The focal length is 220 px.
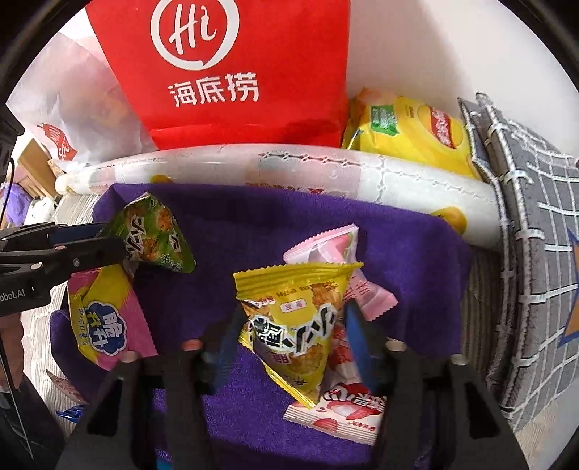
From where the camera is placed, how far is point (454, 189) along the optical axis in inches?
5.23

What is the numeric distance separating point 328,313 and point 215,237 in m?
0.12

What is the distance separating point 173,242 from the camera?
15.6 cm

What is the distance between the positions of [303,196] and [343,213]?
3.0 centimetres

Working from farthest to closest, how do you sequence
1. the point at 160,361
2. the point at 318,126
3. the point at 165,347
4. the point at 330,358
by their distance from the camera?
the point at 318,126 → the point at 165,347 → the point at 330,358 → the point at 160,361

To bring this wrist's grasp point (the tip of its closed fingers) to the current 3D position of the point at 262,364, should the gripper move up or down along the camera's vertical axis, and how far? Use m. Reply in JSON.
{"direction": "down", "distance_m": 0.042}

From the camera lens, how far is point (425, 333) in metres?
0.11

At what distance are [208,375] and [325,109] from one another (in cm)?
17.7

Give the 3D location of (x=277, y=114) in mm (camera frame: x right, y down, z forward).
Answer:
(-13, -106, 157)

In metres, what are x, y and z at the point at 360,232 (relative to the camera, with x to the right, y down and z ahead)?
(0.046, -0.009, 0.148)

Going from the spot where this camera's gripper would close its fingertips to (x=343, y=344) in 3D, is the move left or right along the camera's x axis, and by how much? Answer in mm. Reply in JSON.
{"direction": "right", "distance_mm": 27}

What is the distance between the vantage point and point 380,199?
0.14 m

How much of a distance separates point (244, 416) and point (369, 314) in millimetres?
108

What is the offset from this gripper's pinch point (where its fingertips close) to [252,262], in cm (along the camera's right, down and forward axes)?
(-3.1, -2.4, 3.2)

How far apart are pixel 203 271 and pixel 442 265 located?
173mm

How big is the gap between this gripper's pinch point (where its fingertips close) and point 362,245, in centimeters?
6.2

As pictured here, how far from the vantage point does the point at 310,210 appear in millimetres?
153

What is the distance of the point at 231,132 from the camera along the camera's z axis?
0.602ft

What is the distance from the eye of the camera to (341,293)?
0.11 meters

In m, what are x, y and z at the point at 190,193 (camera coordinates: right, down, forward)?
(-0.086, -0.043, 0.168)

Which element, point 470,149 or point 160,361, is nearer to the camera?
point 160,361

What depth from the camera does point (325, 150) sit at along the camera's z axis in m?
0.15

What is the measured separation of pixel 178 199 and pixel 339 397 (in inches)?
7.53

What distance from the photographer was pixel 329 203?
0.15 meters

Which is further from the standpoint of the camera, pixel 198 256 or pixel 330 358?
pixel 198 256

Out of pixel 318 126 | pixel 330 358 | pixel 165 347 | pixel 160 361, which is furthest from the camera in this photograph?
pixel 318 126

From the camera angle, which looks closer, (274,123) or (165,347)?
(165,347)
